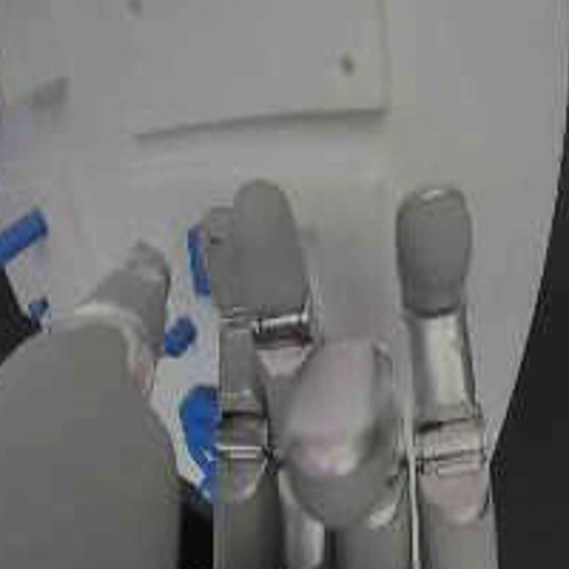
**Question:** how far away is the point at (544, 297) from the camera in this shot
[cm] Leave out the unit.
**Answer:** 11.4

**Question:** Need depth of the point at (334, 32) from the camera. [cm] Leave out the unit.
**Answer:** 10.7

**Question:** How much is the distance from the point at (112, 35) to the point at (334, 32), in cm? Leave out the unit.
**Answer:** 9.5

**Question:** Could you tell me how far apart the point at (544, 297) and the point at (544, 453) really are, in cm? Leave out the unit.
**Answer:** 5.7

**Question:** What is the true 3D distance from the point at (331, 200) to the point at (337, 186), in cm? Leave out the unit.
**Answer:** 0.5

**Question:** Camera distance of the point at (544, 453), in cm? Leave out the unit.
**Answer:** 13.3

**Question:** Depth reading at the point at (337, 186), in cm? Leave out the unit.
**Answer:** 12.8

